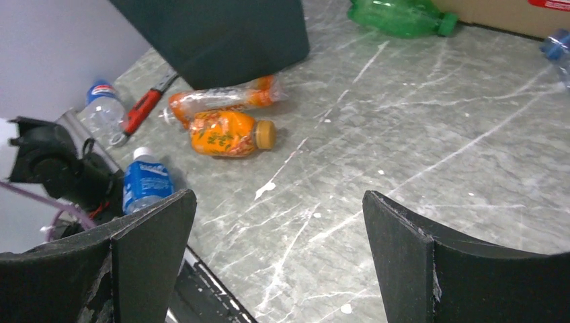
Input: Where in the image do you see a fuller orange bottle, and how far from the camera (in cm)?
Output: (x=225, y=132), 40.3 cm
